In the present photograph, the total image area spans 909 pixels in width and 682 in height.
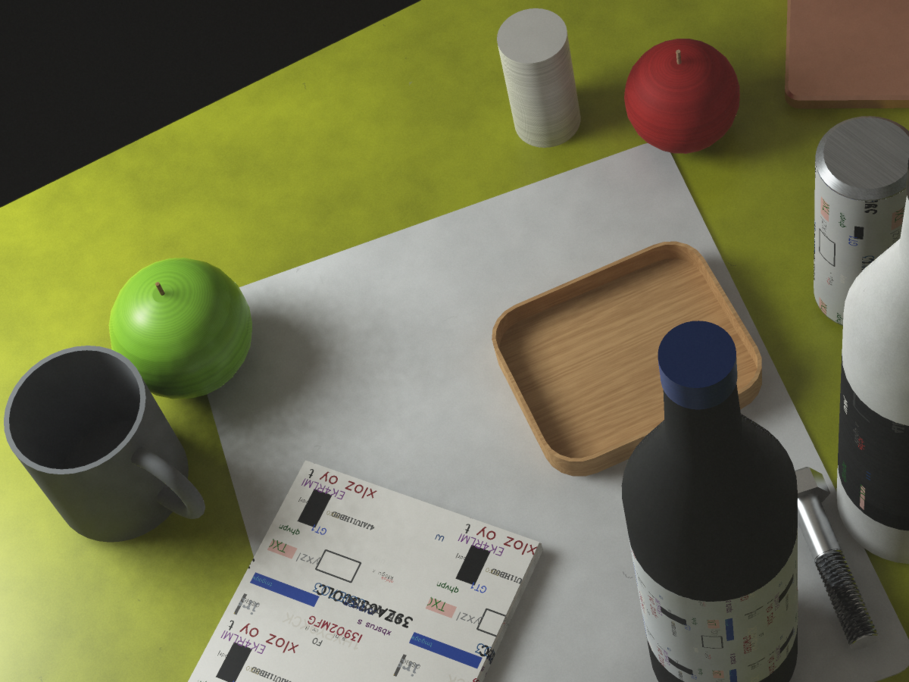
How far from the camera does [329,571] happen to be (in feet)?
3.386

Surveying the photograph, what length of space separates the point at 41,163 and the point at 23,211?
129.5cm

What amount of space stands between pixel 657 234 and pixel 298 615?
31.0cm

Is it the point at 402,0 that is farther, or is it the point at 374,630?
the point at 402,0

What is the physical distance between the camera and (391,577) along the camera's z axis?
40.33 inches

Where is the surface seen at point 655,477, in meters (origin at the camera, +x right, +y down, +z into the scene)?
(0.084, 0.057, 0.797)

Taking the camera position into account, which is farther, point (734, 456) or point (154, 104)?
point (154, 104)

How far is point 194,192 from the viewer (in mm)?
1194

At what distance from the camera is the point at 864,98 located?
3.737 feet

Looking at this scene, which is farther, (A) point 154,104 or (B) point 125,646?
(A) point 154,104

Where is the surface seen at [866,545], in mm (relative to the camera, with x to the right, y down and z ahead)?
(216, 107, 997)

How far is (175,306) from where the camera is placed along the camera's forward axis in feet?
3.473

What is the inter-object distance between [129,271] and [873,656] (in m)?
0.502

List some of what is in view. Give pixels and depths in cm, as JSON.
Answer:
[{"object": "bottle", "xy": [713, 524], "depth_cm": 79.4}, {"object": "cylinder", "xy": [539, 77], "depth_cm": 111.2}]

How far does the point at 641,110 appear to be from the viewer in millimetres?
1114

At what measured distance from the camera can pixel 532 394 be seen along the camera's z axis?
3.532 ft

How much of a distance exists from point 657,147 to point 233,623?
374 mm

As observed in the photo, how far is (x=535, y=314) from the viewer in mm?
1104
